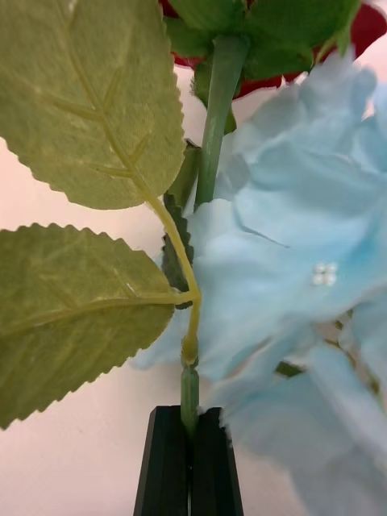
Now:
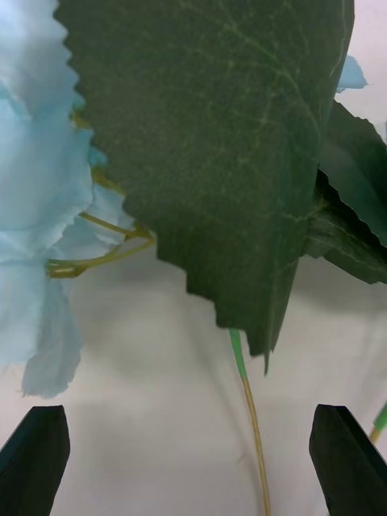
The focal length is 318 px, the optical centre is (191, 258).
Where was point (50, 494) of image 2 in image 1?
on the gripper
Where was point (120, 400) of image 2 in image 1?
[249, 486]
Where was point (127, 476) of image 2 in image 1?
out of view
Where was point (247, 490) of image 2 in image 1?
out of view
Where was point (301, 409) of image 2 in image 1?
out of view
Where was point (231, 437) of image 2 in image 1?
out of view
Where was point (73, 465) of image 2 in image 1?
out of view
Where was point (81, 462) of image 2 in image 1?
out of view
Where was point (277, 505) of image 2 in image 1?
out of view
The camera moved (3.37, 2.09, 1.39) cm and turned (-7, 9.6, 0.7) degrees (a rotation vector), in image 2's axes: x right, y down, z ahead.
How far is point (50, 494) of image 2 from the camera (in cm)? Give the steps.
Match in image 1: it moves with the camera, so can't triangulate
Estimated depth ≈ 9.1 cm
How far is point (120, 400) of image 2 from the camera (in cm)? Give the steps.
Match in image 1: (249, 486)
Lens distortion: too large to triangulate
Estimated depth ≈ 14.0 cm
